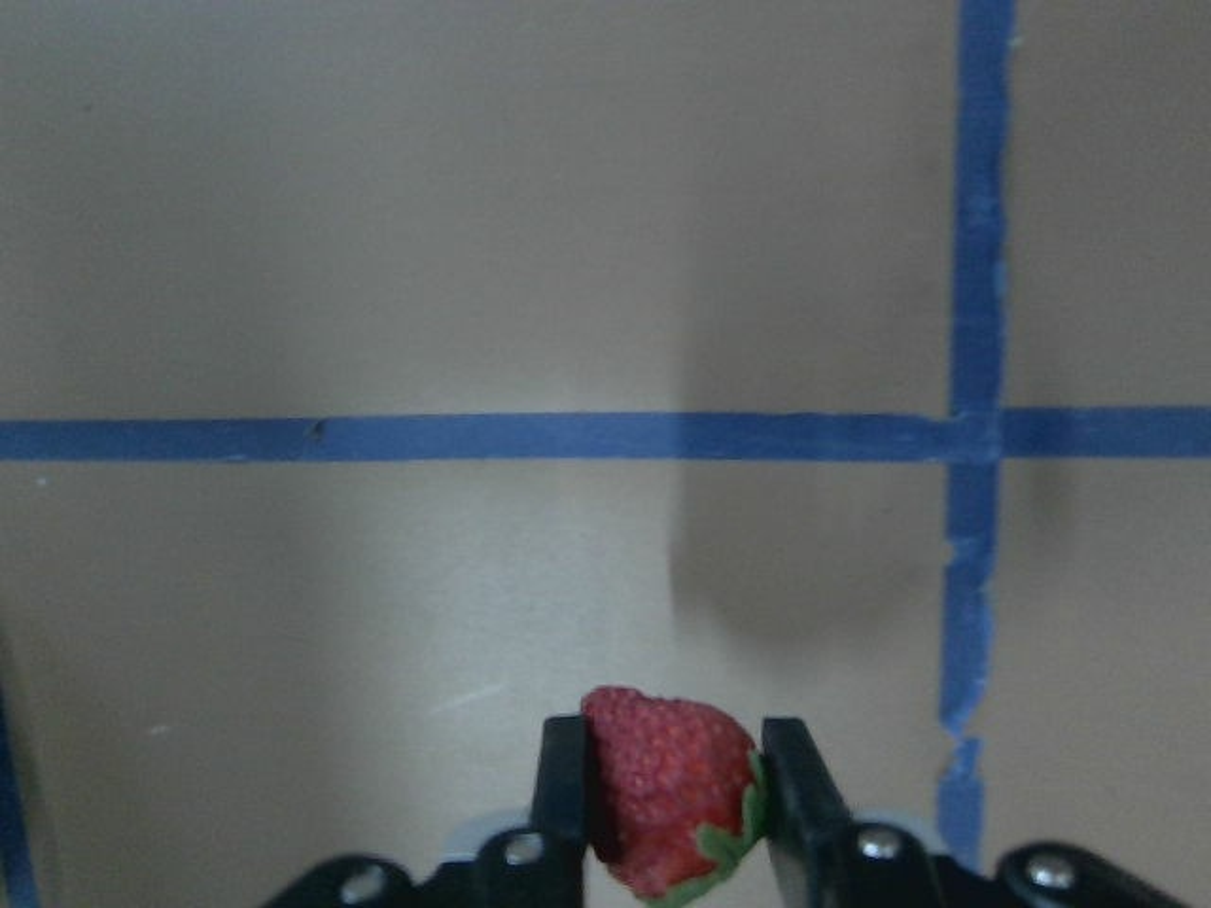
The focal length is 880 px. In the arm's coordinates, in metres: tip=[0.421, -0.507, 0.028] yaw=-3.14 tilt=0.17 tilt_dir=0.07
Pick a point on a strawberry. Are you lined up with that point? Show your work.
Strawberry: at (678, 812)
Spot straight below the gripper: (674, 772)
Offset right in the picture: about 0.004 m
Offset up in the picture: about 0.007 m, ignoring height (the point only appears below the landing spot because of the viewpoint)
Picture right, in the arm's axes = (cos(yaw), sin(yaw)) = (cos(-3.14), sin(-3.14)) = (-1.000, -0.002)
Picture up, in the arm's axes = (-sin(yaw), cos(yaw)) = (0.002, -1.000)
Move = offset right * picture right + offset up * picture up = 0.004 * (-1.000, -0.002) + 0.007 * (0.002, -1.000) = (-0.004, -0.007) m
New position = tip + move = (0.421, -0.507) + (-0.004, -0.007) = (0.417, -0.514) m
Distance to move = sqrt((-0.004)^2 + (-0.007)^2) = 0.008 m
Lined up (within 0.02 m)? 0.008 < 0.02, so yes
